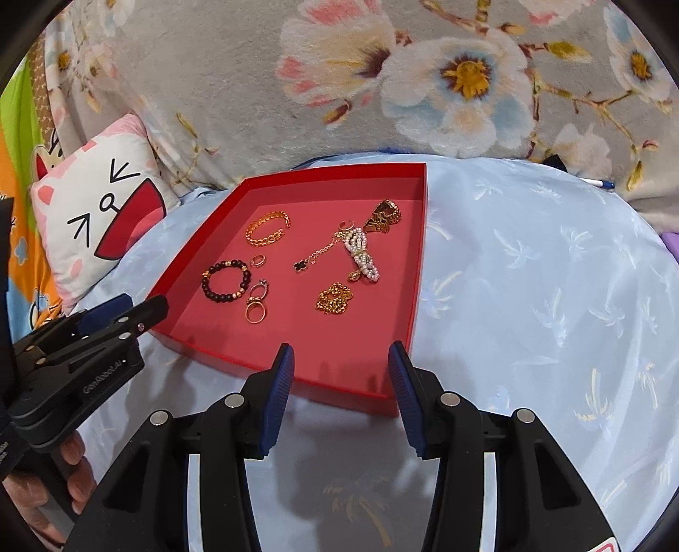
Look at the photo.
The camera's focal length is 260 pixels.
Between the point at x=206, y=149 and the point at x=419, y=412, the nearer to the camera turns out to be the point at x=419, y=412.
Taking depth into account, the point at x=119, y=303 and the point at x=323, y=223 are 226 millimeters apart.
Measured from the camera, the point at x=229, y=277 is 268 millimeters away.
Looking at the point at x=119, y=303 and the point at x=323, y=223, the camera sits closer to the point at x=119, y=303.
